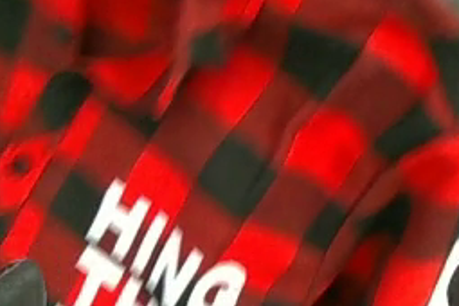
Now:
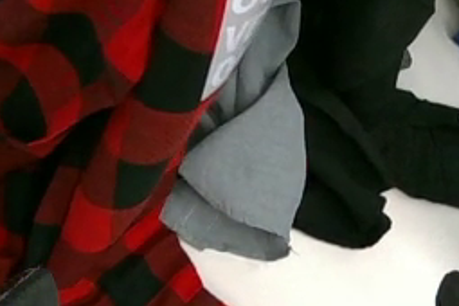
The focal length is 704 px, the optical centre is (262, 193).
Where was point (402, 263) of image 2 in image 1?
out of view
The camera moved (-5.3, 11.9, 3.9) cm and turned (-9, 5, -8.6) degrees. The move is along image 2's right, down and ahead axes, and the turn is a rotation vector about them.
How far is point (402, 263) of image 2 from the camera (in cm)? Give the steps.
Match in image 1: out of view, so can't triangulate
Depth ≈ 58.0 cm
